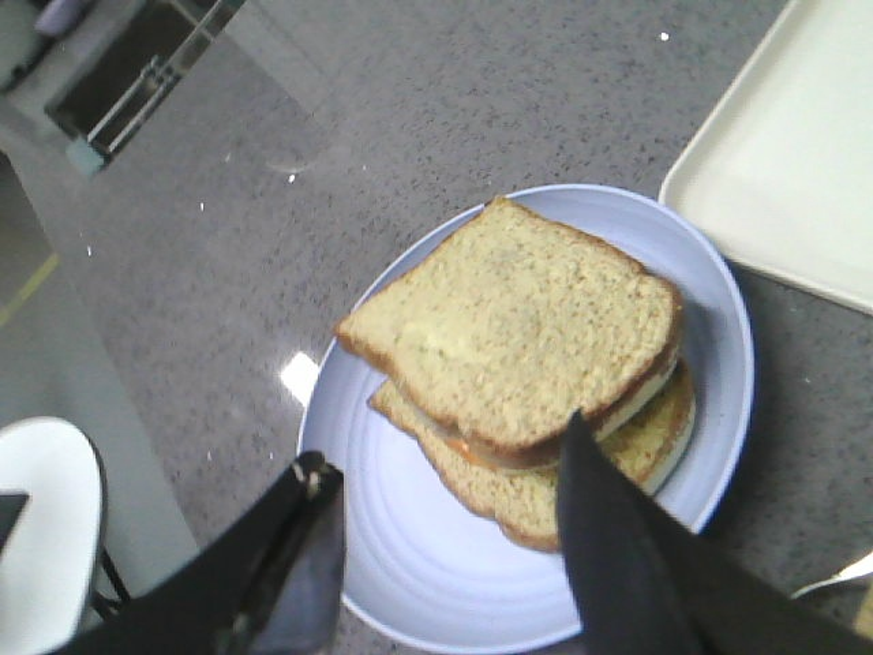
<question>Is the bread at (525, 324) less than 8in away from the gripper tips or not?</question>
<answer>Yes</answer>
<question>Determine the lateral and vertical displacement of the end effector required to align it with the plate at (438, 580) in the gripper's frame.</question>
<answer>You'd move 0.1cm to the left and 14.3cm down.</answer>
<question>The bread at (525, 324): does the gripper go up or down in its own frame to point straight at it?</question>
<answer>Shift down.</answer>
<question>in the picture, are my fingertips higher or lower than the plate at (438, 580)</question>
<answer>The fingertips are higher in the picture.</answer>
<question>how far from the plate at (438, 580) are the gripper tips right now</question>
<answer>About 19.8cm straight-line.</answer>
